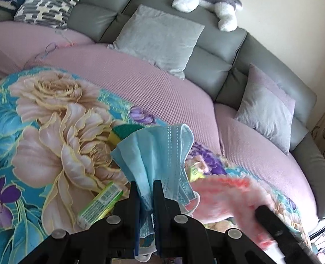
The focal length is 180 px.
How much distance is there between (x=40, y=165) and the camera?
20.7cm

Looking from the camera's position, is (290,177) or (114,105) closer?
(114,105)

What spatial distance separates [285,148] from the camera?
795 mm

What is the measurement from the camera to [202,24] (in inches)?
34.72

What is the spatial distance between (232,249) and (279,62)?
51.33 inches

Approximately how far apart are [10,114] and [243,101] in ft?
3.023

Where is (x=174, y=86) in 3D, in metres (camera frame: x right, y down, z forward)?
(0.050, -0.185, 0.694)

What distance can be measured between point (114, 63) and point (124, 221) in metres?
0.641

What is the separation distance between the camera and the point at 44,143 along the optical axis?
0.233m

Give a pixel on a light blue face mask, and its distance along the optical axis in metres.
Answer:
(158, 150), 0.137 metres

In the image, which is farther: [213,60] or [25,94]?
[213,60]

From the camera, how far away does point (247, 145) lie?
2.044 ft

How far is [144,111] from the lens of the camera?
458 millimetres

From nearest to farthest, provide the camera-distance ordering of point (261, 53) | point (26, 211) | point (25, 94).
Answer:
point (26, 211), point (25, 94), point (261, 53)

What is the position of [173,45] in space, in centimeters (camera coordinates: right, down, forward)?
(6.6, -43.2, 79.9)

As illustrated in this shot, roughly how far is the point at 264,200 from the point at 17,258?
280 mm

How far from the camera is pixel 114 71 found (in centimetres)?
56.7

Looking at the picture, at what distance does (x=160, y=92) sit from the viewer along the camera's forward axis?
0.588 metres
